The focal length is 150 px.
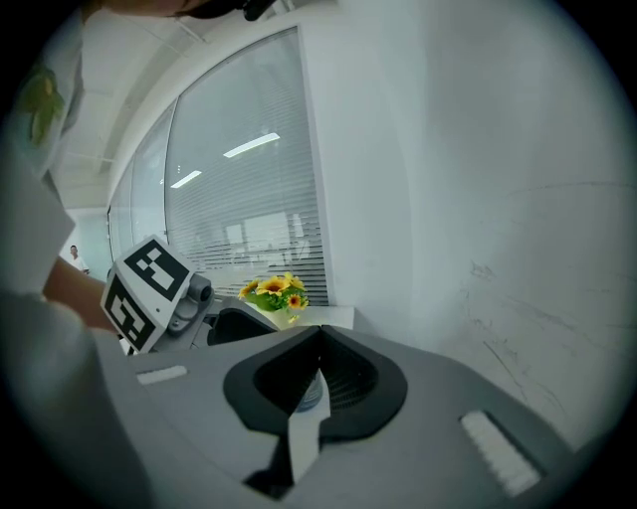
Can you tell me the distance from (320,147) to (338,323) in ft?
1.914

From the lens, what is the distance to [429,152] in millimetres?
374

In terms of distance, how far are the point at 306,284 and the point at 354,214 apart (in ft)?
1.044

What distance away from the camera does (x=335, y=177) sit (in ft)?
1.528

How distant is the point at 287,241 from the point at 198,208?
21.98 inches

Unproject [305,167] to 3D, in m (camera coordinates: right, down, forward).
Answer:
(-0.054, -0.305, 0.498)

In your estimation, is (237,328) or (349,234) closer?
(237,328)

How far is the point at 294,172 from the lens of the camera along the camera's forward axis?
1.675 ft

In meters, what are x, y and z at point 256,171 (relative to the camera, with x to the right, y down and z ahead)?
(-0.260, -0.329, 0.544)

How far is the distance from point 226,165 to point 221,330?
0.723 metres

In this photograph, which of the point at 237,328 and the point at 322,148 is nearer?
the point at 237,328

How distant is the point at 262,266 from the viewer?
0.610 meters

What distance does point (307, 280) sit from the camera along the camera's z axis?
57.0 cm

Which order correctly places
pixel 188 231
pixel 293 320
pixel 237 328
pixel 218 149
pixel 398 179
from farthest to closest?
pixel 188 231 > pixel 218 149 > pixel 398 179 > pixel 293 320 > pixel 237 328

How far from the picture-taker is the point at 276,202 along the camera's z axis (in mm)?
547

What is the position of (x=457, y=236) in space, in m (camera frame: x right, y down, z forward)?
(0.465, -0.054, 0.403)

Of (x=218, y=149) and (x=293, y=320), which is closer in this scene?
(x=293, y=320)

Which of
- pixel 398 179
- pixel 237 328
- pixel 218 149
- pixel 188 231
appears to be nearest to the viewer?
pixel 237 328

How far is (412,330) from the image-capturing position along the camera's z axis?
49.0 centimetres

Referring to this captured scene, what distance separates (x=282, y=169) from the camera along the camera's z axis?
20.42 inches

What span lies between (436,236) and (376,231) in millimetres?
206

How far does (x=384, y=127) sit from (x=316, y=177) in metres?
0.294

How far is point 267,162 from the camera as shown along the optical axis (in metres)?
0.527
